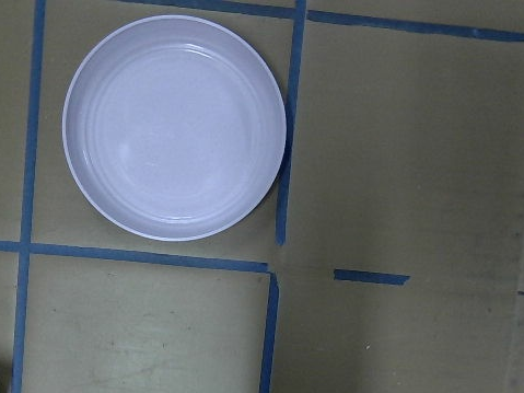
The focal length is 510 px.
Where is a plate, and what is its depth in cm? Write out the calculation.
Location: (175, 120)
Opposite edges: (62, 128), (284, 128)
Apparent size = 284 - 62 = 222 px
Real size ~ 19.9 cm
Depth = focal length * real size / apparent size = 510 * 19.9 / 222 = 45.7 cm
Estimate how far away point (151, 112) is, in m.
0.471
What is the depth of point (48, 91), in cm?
47.2
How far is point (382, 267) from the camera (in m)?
0.491
